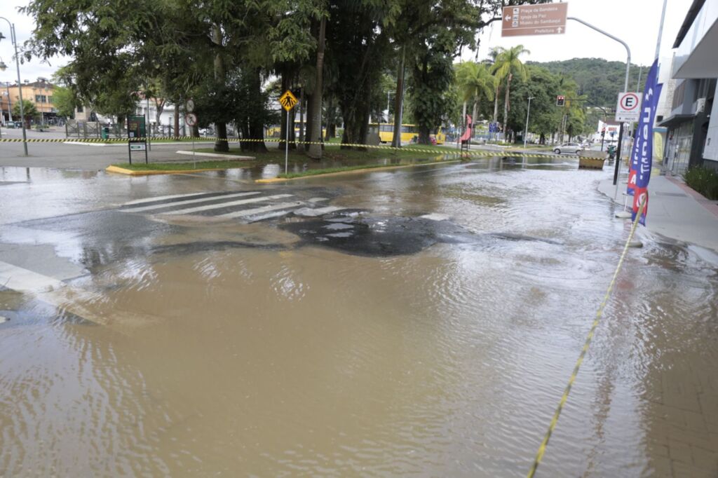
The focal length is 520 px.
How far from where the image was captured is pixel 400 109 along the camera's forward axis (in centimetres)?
3984

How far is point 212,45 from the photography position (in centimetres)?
2367

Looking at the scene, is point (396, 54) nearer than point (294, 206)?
No

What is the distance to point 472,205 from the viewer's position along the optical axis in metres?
14.5

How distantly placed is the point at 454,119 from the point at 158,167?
52.2 metres

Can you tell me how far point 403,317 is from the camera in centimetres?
588

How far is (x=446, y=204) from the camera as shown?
1447 centimetres

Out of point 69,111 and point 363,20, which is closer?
point 363,20

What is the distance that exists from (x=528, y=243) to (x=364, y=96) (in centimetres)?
2530

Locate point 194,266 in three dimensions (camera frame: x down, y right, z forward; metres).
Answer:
(0.40, -2.36, 7.46)

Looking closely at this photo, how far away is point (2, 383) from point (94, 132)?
154 feet

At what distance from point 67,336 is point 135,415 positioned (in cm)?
181

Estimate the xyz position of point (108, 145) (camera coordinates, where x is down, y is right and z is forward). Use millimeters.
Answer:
(-6314, -16908, 35062)

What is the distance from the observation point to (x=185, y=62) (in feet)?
75.6

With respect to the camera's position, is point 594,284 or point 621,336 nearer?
point 621,336

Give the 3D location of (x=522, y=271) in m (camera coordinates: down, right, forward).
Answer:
(0.50, 2.50, 7.96)

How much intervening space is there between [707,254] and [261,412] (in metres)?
9.38

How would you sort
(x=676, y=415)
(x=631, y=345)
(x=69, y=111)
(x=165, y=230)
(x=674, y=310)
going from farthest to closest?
(x=69, y=111)
(x=165, y=230)
(x=674, y=310)
(x=631, y=345)
(x=676, y=415)

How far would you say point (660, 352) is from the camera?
5227 millimetres

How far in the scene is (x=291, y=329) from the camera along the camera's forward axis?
17.8ft

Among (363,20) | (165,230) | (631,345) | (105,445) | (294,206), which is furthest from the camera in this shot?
(363,20)

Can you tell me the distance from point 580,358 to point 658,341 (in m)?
1.15

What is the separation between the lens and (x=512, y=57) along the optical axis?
225 feet
